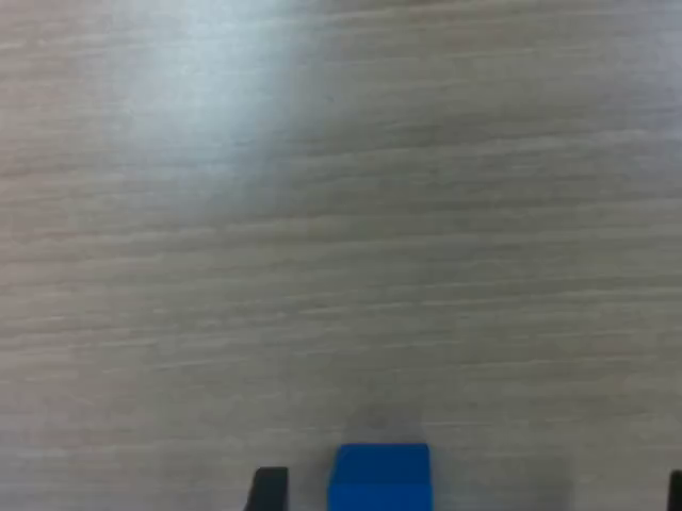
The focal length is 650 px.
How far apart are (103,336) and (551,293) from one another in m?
0.12

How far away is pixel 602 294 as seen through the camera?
0.575ft

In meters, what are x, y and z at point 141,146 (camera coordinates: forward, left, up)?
(0.182, 0.055, 0.031)

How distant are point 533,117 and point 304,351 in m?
0.09

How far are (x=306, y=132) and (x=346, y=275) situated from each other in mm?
41

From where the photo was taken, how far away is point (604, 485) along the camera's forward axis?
0.18 metres

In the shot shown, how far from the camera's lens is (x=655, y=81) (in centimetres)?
17.0

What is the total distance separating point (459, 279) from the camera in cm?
17.8

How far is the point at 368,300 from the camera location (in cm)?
18.0

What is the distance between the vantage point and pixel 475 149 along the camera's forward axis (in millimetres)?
175

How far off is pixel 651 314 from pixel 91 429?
0.16 meters

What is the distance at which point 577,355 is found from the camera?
17.7cm

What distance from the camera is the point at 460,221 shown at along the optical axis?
177 millimetres

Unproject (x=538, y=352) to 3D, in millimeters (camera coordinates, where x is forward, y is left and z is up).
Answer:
(178, -54, -26)

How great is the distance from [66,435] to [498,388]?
124 mm

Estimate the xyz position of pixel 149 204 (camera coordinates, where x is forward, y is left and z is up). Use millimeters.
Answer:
(183, 53, 15)

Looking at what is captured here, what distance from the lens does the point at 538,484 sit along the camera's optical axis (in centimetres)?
18.0

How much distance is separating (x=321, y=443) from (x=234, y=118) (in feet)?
0.31
